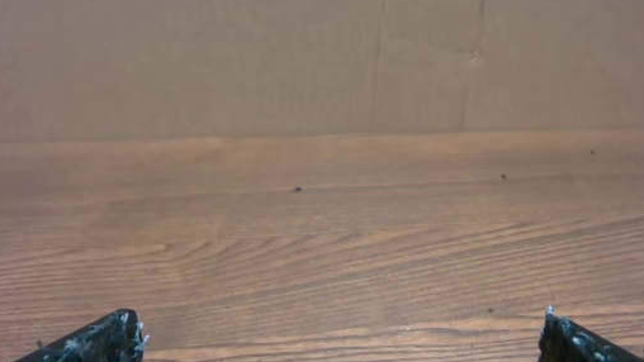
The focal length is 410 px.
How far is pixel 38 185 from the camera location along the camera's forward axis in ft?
1.599

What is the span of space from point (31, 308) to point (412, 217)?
1.127 ft

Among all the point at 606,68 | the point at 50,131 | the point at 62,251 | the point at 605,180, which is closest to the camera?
the point at 62,251

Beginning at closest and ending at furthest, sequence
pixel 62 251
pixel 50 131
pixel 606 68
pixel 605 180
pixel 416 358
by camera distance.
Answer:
pixel 416 358 < pixel 62 251 < pixel 605 180 < pixel 50 131 < pixel 606 68

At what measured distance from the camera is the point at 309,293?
339 millimetres

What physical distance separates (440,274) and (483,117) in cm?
37.7

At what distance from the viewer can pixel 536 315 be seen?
31.4cm

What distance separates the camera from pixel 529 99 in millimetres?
641

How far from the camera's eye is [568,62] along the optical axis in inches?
24.44

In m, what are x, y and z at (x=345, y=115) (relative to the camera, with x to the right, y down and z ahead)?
(0.036, -0.098, 0.623)

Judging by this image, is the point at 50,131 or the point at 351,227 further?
the point at 50,131

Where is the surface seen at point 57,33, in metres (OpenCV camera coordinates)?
(-0.328, -0.184, 0.535)

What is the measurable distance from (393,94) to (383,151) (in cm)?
9.9

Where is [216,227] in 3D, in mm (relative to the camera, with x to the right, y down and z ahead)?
(-105, 46, 419)

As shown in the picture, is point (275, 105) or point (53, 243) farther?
point (275, 105)

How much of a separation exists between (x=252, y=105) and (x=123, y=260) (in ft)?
0.979

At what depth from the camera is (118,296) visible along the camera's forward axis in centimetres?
33.6

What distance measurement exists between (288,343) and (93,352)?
0.233 m

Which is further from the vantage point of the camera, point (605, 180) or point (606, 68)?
point (606, 68)

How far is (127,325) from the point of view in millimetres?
91

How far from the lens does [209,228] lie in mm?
417

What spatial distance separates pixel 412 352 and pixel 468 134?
43.4 centimetres

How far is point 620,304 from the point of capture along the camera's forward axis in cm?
32.3
